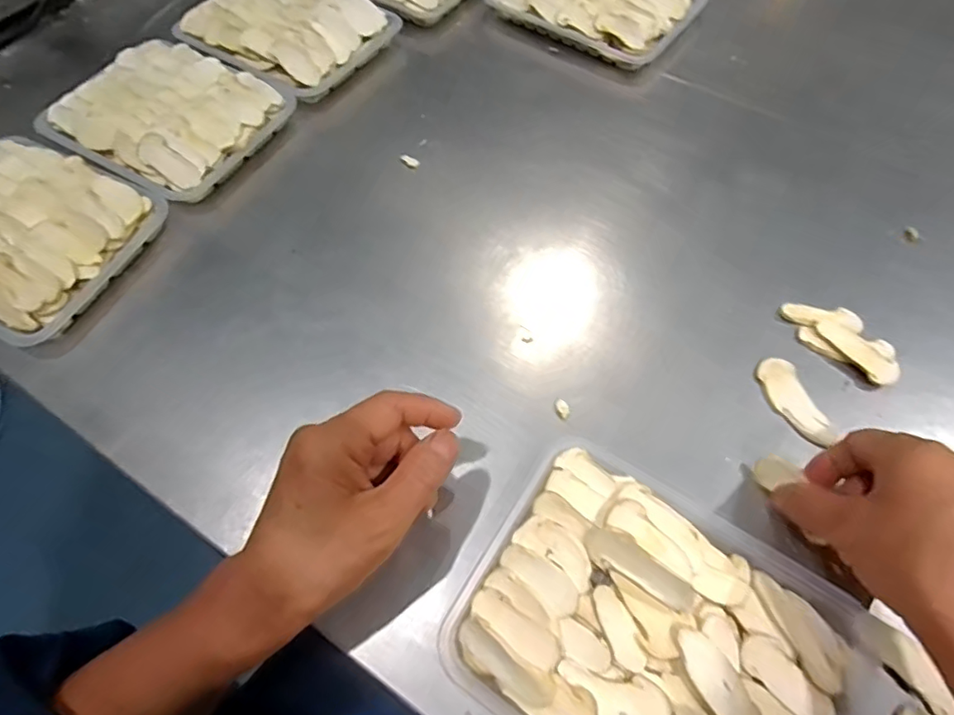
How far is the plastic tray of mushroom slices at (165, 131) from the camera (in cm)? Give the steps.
Opposite edges: (35, 128), (295, 101)
True size ≈ 21.8 cm
Size in pixels = √((295 - 35)² + (128 - 101)²) = 261 px
Focal length ≈ 560 px
Depth = focal length · true size / size in pixels = 560 · 21.8 / 261 = 46.8 cm
